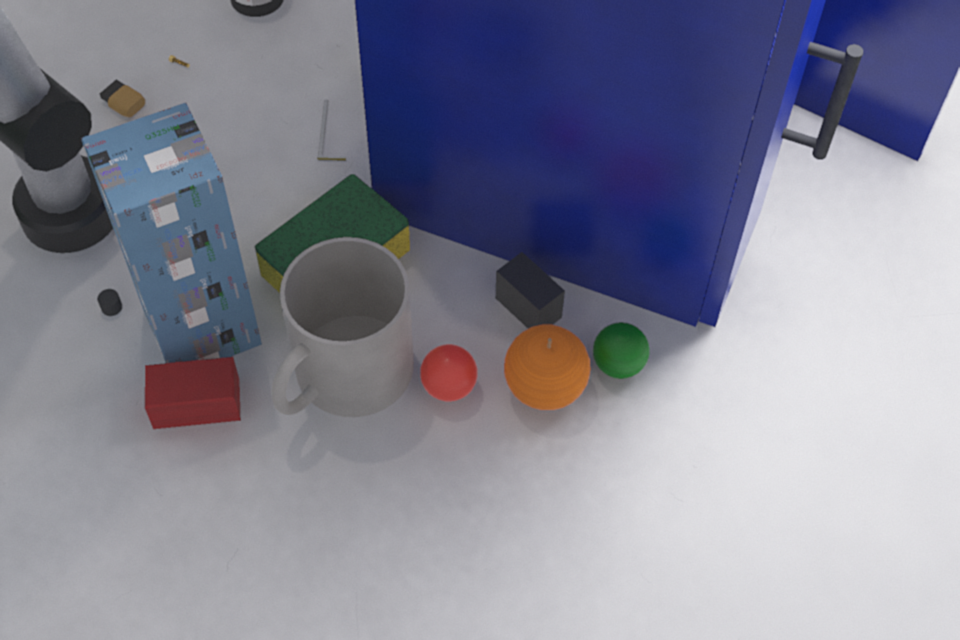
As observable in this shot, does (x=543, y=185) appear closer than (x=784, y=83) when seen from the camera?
No

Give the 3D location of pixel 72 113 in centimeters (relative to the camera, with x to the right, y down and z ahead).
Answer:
(-29.7, -15.0, 101.2)

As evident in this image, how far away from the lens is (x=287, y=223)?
3.554ft

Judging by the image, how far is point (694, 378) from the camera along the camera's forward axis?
1.060 metres

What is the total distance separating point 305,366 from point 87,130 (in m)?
0.245

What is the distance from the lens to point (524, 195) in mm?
1036

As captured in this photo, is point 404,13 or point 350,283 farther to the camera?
point 350,283

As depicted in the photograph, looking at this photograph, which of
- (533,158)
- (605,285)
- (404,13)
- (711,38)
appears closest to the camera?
(711,38)

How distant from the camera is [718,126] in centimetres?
89.2

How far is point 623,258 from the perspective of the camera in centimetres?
105.0

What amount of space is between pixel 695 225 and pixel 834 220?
211mm

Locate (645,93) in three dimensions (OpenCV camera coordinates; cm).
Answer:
(10.7, -14.6, 89.4)

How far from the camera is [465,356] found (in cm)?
102.4

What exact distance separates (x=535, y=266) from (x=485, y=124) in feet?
0.434

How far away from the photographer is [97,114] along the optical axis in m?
1.193

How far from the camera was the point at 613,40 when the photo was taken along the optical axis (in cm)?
86.7

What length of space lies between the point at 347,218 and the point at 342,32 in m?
0.241

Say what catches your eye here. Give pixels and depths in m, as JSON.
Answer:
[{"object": "block", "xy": [192, 393], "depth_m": 1.008}, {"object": "box", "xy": [176, 234], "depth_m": 0.919}]
